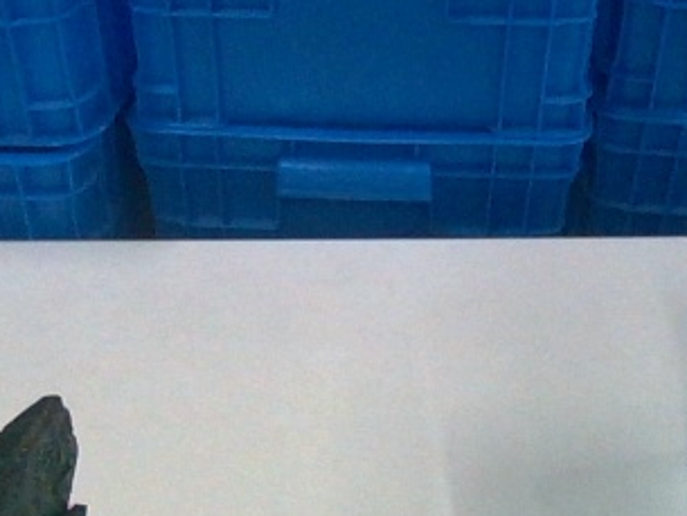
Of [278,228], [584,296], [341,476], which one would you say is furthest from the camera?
[278,228]

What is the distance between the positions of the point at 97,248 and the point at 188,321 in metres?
0.099

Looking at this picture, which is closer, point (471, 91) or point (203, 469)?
point (203, 469)

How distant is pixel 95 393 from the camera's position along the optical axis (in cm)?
47.7

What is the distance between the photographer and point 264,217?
0.645 metres

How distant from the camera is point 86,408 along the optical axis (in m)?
0.467

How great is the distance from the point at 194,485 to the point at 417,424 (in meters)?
0.110

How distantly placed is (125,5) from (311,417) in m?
0.314

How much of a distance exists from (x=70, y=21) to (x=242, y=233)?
19.0cm

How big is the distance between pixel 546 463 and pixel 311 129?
10.90 inches

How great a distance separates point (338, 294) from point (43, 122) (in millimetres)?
211

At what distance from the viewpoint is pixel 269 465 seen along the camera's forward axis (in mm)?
432

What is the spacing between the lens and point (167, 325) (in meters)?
0.520

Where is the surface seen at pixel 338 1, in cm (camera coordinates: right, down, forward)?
(-0.3, -15.7, 55.2)

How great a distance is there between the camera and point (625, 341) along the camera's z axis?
0.502 m

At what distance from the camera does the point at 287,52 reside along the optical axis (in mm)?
576

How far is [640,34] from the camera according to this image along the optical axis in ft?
1.967

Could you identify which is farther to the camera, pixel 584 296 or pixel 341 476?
pixel 584 296

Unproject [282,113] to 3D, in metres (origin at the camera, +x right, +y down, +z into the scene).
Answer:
(-0.040, -0.095, 0.602)

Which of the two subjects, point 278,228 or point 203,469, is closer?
point 203,469

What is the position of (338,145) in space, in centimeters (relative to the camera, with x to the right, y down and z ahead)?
(-0.3, -7.5, 60.5)

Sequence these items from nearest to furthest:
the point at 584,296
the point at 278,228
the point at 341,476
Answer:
the point at 341,476, the point at 584,296, the point at 278,228

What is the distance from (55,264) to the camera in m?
0.569
